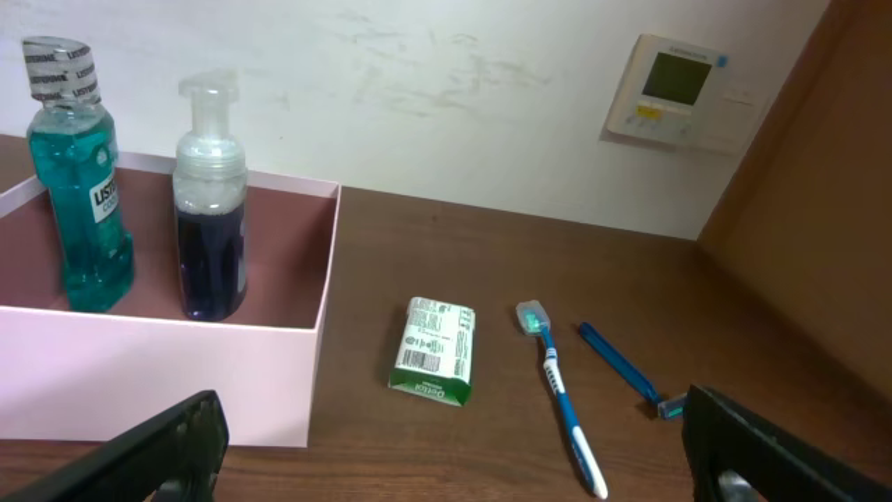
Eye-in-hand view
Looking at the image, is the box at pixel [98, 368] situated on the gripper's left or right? left
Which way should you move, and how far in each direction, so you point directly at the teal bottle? left: 8.6 in / up: 0.7 in
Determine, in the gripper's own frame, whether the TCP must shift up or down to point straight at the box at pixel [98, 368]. down
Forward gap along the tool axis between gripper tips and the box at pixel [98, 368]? approximately 3.7 in
